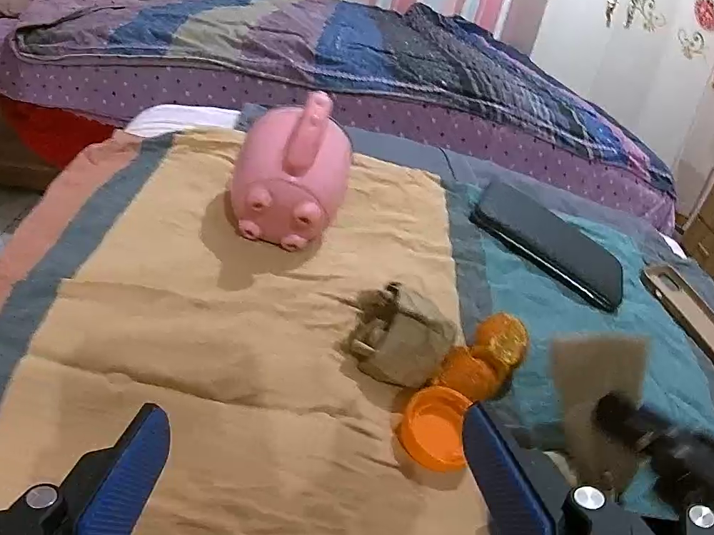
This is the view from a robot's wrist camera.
Printing this photo line by line beginning at the top, would the pink piggy bank start printing later than the orange cap located at (433, 430)?
Options: yes | no
Answer: no
If the image centre were the origin and the x-axis pointed left, would the orange cloth located at (207, 411)'s x value be negative or positive?
Options: positive | negative
Answer: positive
If I crop a thin strip at a time from the right side, which of the orange cap located at (433, 430) or the pink piggy bank stays in the picture longer?
Options: the orange cap | the pink piggy bank
Answer: the pink piggy bank
From the camera's view, does putting your hand on the left side of the pink piggy bank and pushing move the pink piggy bank toward the orange cap located at (433, 430)?
Options: yes | no
Answer: yes
